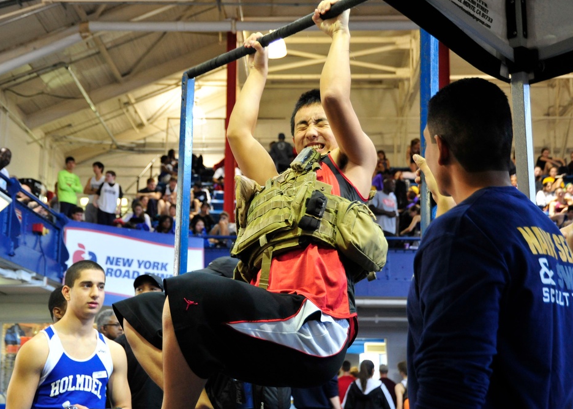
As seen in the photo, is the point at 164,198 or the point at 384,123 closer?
the point at 164,198

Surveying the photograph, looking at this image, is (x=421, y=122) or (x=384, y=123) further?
(x=384, y=123)

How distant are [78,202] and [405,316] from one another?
8059 millimetres

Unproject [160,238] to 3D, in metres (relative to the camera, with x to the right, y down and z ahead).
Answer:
(-2.13, 0.57, 12.07)

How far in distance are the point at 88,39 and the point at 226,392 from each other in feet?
50.6

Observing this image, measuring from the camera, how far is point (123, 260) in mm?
11512

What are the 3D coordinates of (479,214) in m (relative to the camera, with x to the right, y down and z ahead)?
(0.40, 0.02, 1.50)

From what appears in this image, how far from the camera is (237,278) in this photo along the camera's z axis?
2.32 meters

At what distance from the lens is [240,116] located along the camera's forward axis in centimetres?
257

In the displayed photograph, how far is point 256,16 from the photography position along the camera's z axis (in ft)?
57.4

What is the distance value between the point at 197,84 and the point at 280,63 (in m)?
2.50

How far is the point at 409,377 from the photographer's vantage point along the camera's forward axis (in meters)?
1.59

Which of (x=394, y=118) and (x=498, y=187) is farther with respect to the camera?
(x=394, y=118)

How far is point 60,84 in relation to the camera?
17.9 metres

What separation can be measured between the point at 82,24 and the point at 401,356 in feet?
32.7

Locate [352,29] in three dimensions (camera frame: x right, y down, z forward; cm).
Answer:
(155, -414, 1690)

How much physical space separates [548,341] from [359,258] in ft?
2.15

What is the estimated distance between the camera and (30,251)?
37.2 feet

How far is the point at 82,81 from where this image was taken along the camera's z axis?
18.4 m

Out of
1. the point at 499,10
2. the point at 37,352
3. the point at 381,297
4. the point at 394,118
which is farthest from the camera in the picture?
the point at 394,118

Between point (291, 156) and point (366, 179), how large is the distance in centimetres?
1265

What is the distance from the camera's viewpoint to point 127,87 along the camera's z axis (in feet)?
62.5

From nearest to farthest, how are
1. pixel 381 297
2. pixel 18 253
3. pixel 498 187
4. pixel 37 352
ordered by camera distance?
pixel 498 187 → pixel 37 352 → pixel 18 253 → pixel 381 297
